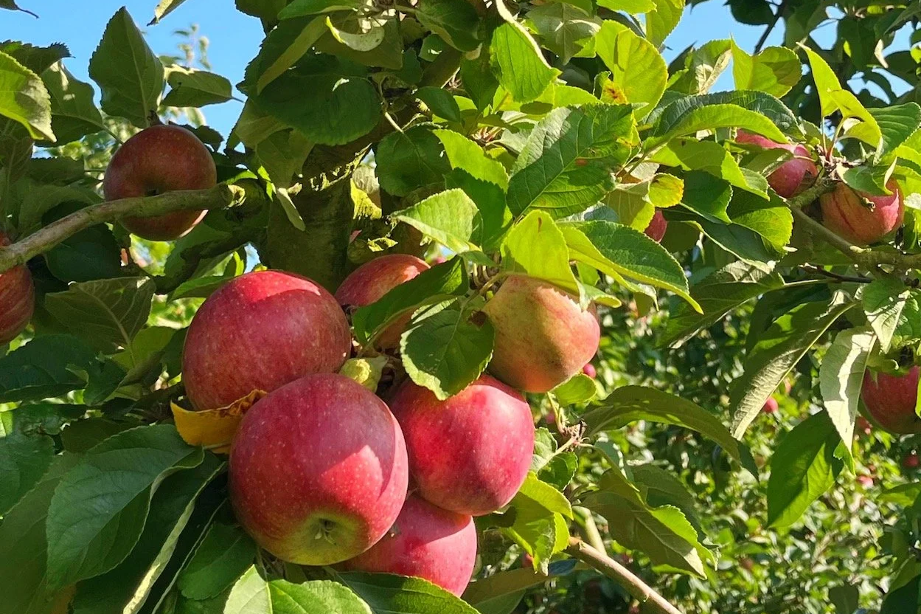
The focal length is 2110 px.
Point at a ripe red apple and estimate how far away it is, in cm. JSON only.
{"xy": [319, 471], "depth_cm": 88.0}
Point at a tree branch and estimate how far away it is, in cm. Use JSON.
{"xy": [71, 229], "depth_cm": 99.1}
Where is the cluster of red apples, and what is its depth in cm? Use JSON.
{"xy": [388, 441], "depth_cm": 91.1}
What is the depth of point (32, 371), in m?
1.023
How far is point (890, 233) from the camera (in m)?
1.289
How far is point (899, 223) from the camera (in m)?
1.297
